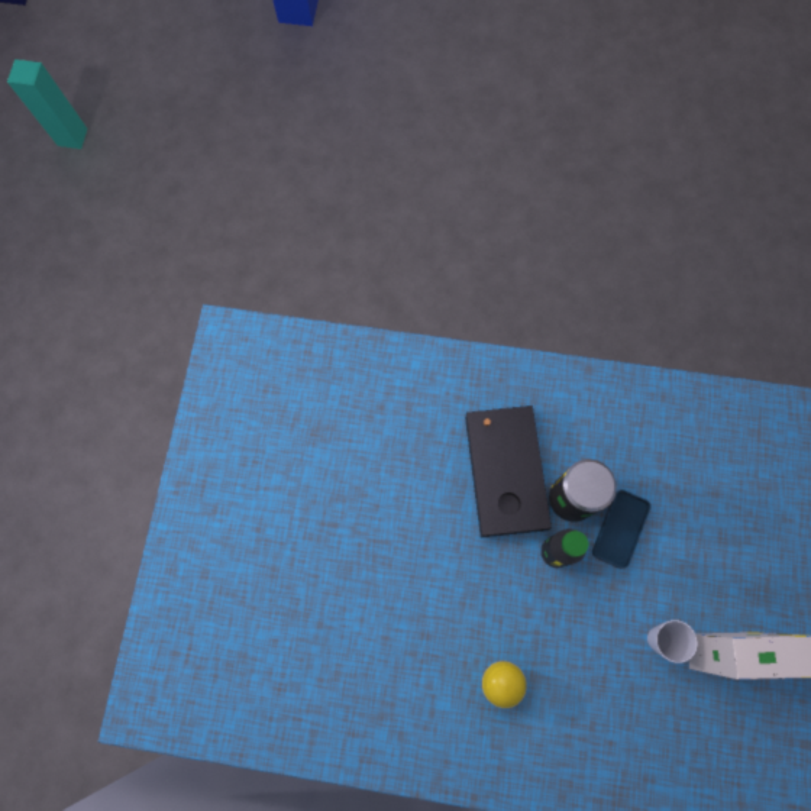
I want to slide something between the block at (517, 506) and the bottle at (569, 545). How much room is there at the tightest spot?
0.01 m
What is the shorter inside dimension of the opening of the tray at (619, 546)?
0.05 m
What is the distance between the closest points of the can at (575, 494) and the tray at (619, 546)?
0.02 m
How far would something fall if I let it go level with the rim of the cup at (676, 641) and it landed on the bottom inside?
0.07 m
